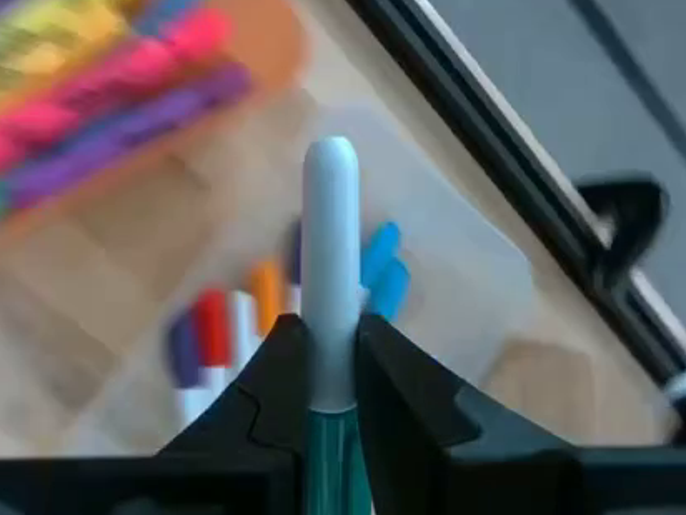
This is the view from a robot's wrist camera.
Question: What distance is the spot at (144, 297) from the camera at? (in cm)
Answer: 25.0 cm

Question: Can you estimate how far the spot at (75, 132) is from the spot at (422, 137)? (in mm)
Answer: 183 mm

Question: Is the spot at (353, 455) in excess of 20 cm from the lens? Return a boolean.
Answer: False

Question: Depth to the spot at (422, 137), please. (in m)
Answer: 0.309 m

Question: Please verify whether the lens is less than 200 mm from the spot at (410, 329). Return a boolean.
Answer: False

